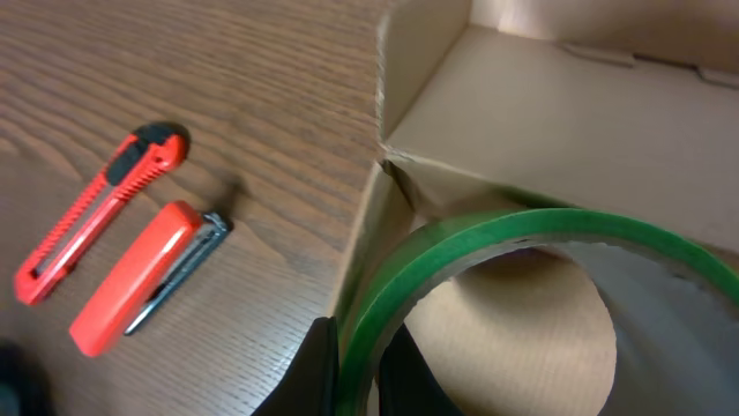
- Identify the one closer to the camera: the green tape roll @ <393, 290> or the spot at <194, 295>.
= green tape roll @ <393, 290>
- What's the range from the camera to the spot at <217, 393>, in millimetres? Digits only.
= 214
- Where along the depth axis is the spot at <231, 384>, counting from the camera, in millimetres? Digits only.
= 213
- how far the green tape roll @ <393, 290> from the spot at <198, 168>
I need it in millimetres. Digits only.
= 201
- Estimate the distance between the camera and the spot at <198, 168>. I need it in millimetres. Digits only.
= 236
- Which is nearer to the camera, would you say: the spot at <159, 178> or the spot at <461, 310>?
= spot at <461, 310>
